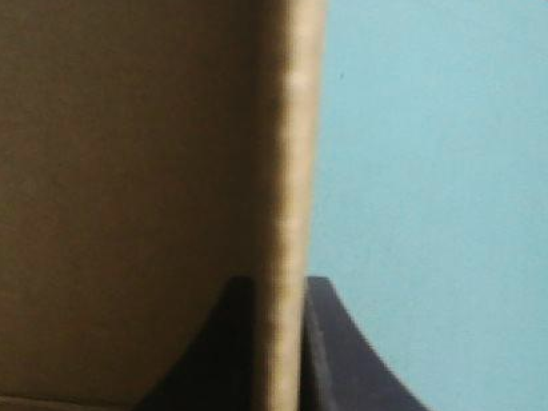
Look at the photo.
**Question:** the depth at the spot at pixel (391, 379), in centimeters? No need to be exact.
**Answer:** About 9cm

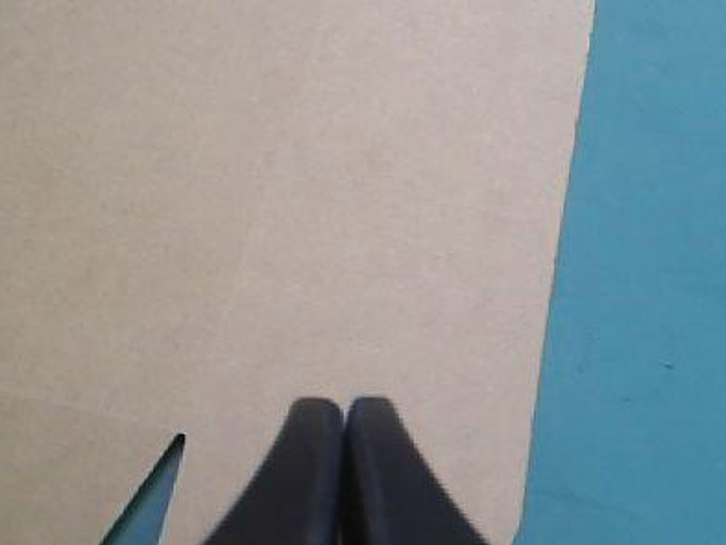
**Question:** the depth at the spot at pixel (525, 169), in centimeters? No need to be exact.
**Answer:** About 32cm

